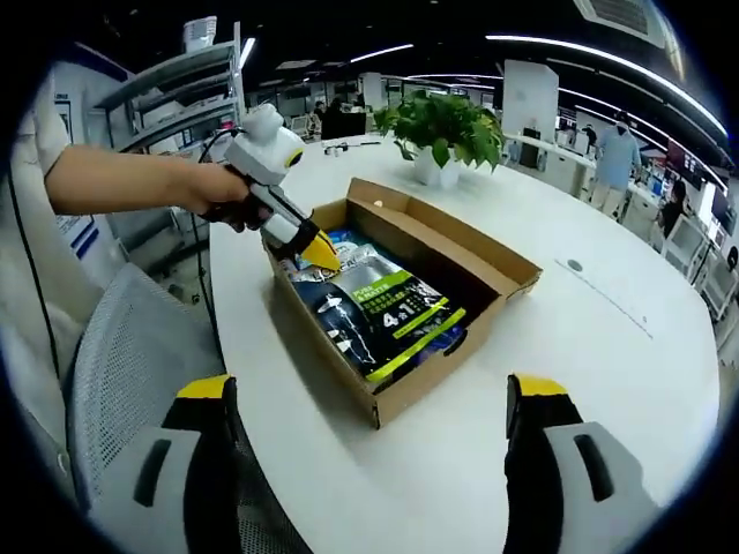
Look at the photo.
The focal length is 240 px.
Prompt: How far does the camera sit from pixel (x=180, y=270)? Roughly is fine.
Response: 1.55m.

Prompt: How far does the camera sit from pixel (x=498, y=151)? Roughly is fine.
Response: 0.54m.

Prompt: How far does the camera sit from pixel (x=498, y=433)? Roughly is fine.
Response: 0.18m.

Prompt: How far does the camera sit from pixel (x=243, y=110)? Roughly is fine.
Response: 1.46m.

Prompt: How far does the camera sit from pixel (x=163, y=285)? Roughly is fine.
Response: 1.38m.

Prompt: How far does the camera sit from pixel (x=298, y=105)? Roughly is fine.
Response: 5.04m.

